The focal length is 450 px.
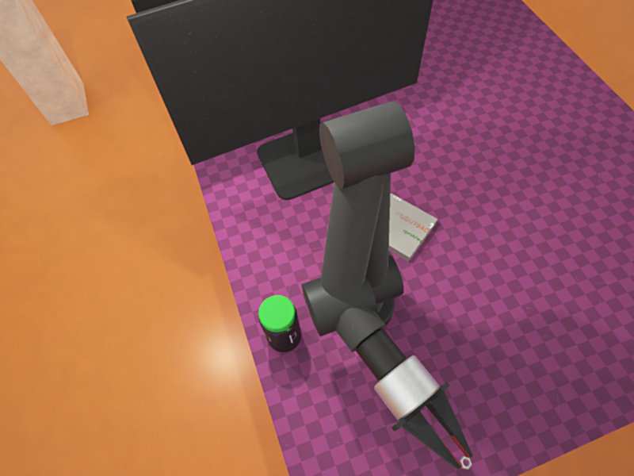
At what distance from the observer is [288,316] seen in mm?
717

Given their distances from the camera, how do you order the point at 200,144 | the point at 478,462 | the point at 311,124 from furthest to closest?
the point at 311,124 > the point at 200,144 > the point at 478,462

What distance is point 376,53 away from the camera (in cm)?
85.5

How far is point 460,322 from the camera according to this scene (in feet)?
2.739

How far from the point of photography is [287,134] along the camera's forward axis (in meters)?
1.077

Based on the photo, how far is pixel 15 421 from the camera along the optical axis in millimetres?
1420

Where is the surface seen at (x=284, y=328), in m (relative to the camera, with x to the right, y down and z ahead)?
(-0.052, 0.142, 0.710)

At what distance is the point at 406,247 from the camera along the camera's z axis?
0.892 meters

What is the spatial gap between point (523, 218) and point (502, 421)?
1.355 feet

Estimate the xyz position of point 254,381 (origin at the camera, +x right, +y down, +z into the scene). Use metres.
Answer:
(-0.201, 0.464, 1.454)

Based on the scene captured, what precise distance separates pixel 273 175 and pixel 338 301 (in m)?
0.462

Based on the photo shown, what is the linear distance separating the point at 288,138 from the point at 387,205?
53.2cm

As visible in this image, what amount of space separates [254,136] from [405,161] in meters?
0.454

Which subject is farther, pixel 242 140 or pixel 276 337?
pixel 242 140

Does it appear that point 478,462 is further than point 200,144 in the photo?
No

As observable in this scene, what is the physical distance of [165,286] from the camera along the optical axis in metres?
1.630

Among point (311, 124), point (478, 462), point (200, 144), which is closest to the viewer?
point (478, 462)

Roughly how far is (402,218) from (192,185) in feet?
3.823

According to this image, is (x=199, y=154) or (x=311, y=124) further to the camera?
(x=311, y=124)

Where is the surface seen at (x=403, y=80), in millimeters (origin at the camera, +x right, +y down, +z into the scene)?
(183, -332, 950)

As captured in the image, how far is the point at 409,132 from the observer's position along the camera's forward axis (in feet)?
1.642

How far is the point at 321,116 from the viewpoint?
931 mm

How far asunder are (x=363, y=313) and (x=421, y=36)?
569 mm
